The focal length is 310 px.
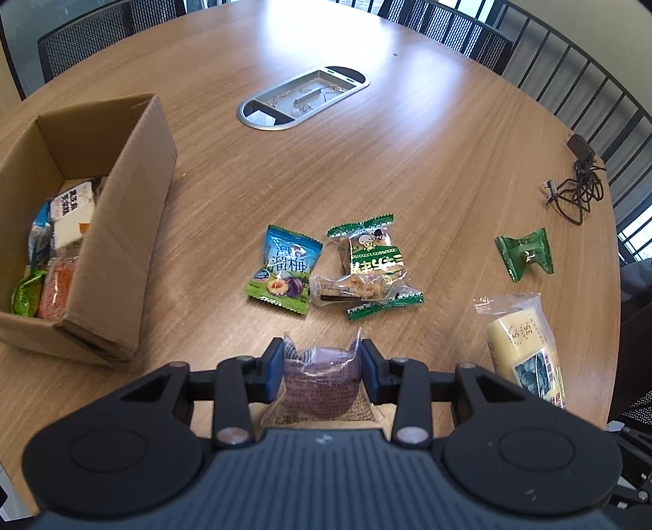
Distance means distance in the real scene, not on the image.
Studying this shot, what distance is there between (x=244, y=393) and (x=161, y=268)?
19.5 cm

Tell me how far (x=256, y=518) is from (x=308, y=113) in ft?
1.307

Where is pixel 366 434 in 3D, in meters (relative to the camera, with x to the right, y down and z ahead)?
(0.009, 0.037, 0.060)

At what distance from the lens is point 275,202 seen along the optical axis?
0.926ft

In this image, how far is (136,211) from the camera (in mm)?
183

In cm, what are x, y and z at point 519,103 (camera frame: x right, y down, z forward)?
(46.2, -39.0, 55.1)

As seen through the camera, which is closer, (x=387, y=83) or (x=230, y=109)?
(x=230, y=109)

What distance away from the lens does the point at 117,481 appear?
37 mm

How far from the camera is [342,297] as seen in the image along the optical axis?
215mm

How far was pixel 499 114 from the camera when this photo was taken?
18.90 inches

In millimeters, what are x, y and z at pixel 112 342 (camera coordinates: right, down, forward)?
(-129, 46, 149)

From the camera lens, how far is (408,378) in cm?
9.0

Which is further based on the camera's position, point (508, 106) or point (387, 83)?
point (508, 106)

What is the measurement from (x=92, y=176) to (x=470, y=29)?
136.2 centimetres

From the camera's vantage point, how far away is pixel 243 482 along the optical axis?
44 mm

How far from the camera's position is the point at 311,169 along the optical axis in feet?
1.020

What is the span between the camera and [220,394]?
0.076 meters

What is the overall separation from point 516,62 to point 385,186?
146.4 centimetres

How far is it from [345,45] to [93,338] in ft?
2.106

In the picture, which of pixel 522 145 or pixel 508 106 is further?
pixel 508 106

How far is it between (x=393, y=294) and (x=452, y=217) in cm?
14.3

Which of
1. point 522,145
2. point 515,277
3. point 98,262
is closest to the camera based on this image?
point 98,262

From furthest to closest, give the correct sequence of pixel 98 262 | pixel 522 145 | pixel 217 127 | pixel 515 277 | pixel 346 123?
pixel 522 145 → pixel 346 123 → pixel 217 127 → pixel 515 277 → pixel 98 262
